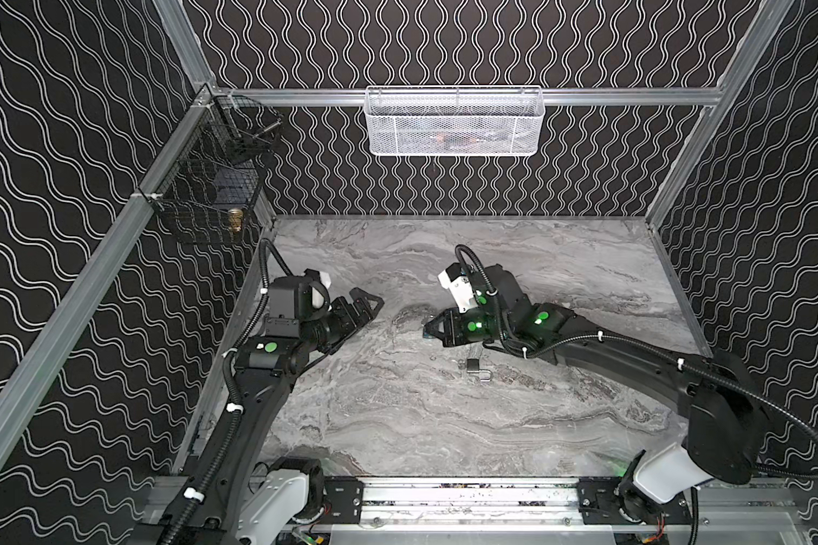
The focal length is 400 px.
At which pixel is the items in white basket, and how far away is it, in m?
(440, 137), 0.975 m
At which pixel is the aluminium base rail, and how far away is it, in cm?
(396, 503), 76.9 cm
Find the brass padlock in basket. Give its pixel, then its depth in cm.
(234, 215), 82.0 cm
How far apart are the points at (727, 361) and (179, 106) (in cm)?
106.7
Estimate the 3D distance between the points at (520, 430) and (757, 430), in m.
0.46
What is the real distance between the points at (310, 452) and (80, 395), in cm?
39.4
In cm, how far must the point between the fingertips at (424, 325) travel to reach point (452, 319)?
10.9
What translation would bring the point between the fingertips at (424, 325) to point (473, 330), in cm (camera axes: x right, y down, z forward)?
8.6, -0.8, -10.0
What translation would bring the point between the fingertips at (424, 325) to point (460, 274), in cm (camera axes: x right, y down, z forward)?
6.7, -10.2, -5.8
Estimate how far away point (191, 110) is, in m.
0.88
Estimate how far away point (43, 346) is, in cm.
53.5
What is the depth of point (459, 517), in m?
0.75
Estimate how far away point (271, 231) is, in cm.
122.9
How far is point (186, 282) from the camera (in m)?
0.86
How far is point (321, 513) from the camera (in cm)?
73.3
